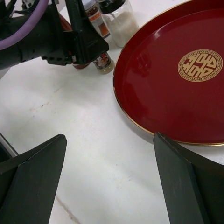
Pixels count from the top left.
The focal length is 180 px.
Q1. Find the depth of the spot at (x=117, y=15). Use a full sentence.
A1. The range from the camera to the spot at (x=117, y=15) is 13.9 inches.

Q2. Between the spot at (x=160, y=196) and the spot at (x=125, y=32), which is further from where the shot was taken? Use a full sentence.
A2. Between the spot at (x=125, y=32) and the spot at (x=160, y=196), the greater distance from the camera belongs to the spot at (x=125, y=32).

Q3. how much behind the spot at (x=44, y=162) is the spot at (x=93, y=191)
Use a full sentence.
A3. The spot at (x=93, y=191) is more remote from the camera than the spot at (x=44, y=162) by 7.0 inches.

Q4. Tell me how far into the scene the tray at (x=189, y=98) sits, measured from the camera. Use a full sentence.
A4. The estimated depth of the tray at (x=189, y=98) from the camera is 11.3 inches.

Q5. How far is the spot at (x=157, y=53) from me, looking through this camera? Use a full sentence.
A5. The image puts the spot at (x=157, y=53) at a depth of 14.3 inches.

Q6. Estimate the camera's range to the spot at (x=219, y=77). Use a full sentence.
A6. The range from the camera to the spot at (x=219, y=77) is 11.1 inches.

